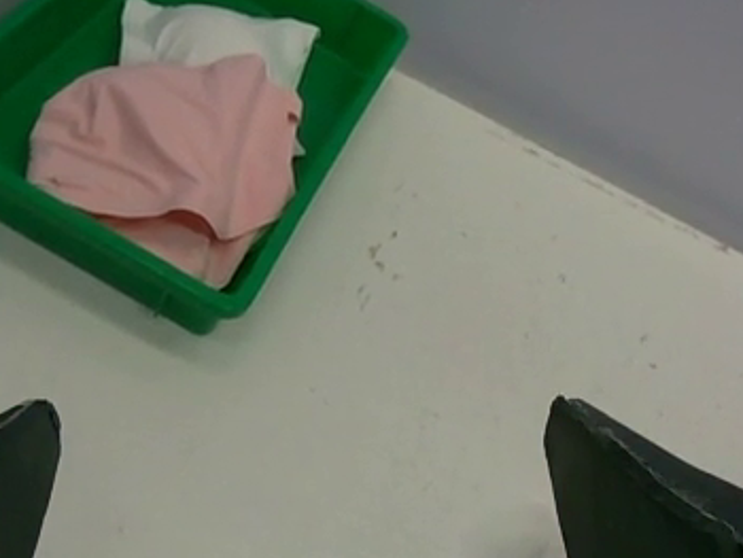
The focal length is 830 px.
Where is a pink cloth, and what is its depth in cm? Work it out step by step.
Location: (179, 153)
Edge pixels: (78, 81), (286, 202)
Size in the image = sqrt((286 - 78)^2 + (202 - 81)^2) = 241 px
Physical size: about 16.5 cm
Depth = focal length * physical size / size in the image = 830 * 16.5 / 241 = 56.8 cm
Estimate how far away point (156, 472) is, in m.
0.49
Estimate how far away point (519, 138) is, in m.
0.82
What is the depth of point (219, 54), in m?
0.64
